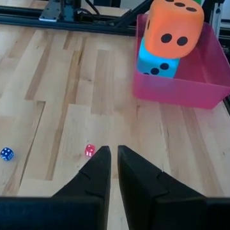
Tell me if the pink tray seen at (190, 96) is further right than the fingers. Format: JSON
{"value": true}
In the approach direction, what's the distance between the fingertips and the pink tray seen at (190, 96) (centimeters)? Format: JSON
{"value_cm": 28.5}
